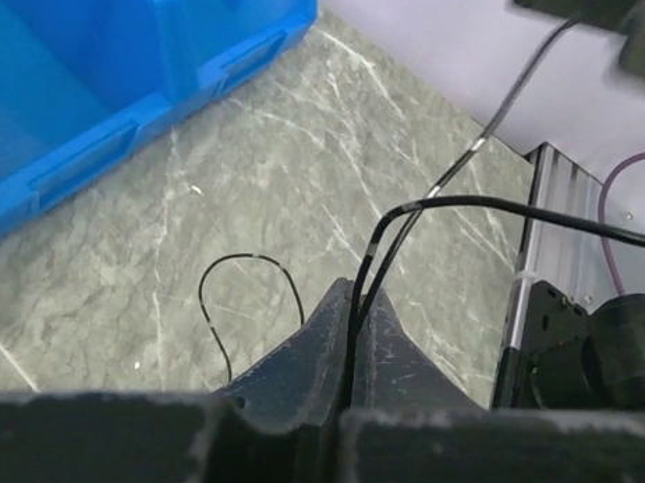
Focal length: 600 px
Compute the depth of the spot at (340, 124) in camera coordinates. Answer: 52.8 cm
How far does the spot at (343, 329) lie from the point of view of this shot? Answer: 10.9 cm
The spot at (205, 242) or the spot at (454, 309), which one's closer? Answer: the spot at (205, 242)
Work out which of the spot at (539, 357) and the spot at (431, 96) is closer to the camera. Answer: the spot at (539, 357)
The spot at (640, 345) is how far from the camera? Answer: 38.8 cm
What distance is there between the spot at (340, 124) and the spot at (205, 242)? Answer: 17.7 cm
